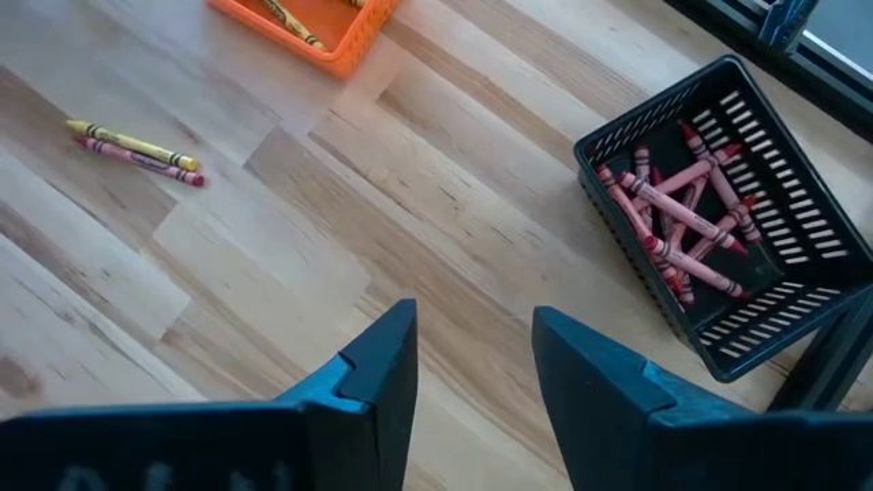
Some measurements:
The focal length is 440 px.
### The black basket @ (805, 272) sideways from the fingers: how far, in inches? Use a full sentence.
Compared with the fingertips, the black basket @ (805, 272) sits off to the side by 8.5 in right.

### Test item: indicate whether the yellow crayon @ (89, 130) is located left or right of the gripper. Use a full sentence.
Relative to the end effector, the yellow crayon @ (89, 130) falls on the left.

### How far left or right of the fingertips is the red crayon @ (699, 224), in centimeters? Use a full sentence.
Centering the tool tip on the red crayon @ (699, 224) calls for a sideways translation of 14.6 cm right.

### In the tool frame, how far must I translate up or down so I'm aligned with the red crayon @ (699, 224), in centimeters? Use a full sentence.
For the arm to point straight at the red crayon @ (699, 224), its up/down shift in gripper coordinates is 2.7 cm down.

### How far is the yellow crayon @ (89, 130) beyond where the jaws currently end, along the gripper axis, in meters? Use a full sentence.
The along-axis distance from the fingertips to the yellow crayon @ (89, 130) works out to 0.210 m.

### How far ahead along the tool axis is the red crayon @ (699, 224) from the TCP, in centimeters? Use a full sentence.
For the fingertips to be even with the red crayon @ (699, 224), the arm must advance 16.3 cm.

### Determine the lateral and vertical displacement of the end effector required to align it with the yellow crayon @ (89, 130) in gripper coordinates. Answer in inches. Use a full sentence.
The in-plane displacement from the gripper axis to the yellow crayon @ (89, 130) amounts to 9.9 in left and 1.0 in up.

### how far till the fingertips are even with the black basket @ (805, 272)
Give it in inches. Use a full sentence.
Looking down the gripper's axis, the fingertips are behind the black basket @ (805, 272) by 6.2 in.

